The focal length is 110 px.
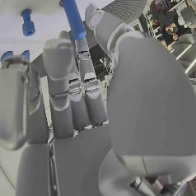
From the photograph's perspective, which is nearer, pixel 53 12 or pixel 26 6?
pixel 26 6

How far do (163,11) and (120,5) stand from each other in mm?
2658

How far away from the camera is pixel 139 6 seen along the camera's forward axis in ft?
1.009

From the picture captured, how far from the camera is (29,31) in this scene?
0.092 metres

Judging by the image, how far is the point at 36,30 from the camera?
0.438 feet

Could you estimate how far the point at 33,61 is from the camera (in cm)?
25.0

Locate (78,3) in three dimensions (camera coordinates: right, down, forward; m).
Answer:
(-0.031, -0.105, 0.132)

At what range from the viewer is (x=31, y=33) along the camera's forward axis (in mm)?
96

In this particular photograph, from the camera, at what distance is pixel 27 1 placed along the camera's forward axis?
7.7 centimetres

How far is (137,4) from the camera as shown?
0.280 metres

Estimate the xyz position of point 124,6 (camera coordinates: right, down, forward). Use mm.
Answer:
(71, -197, 248)

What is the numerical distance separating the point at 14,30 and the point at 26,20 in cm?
3.1

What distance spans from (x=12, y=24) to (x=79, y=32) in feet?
0.261

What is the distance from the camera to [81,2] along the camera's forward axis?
0.133m

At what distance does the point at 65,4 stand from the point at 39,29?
0.060 metres
